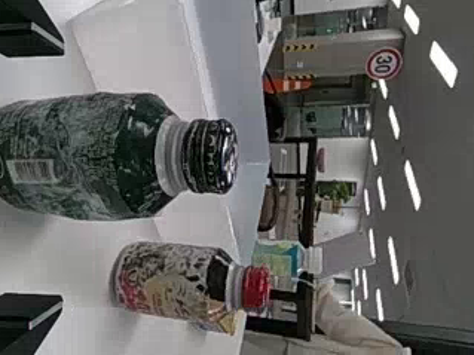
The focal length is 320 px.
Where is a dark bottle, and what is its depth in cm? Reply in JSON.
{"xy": [91, 158], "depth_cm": 14.7}
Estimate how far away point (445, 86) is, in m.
4.673
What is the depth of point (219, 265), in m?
0.268
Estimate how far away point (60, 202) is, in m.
0.172
